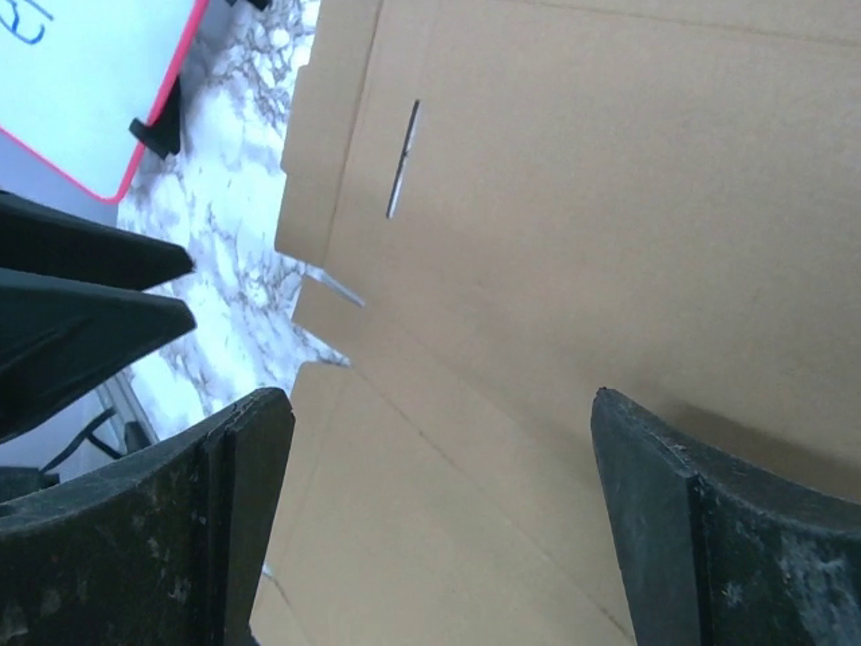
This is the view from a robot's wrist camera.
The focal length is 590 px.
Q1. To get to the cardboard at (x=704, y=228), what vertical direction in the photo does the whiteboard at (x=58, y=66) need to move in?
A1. down

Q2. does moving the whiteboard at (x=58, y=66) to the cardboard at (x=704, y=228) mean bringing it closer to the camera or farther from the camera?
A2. closer

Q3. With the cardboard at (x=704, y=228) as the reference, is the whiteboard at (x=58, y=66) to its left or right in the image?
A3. left

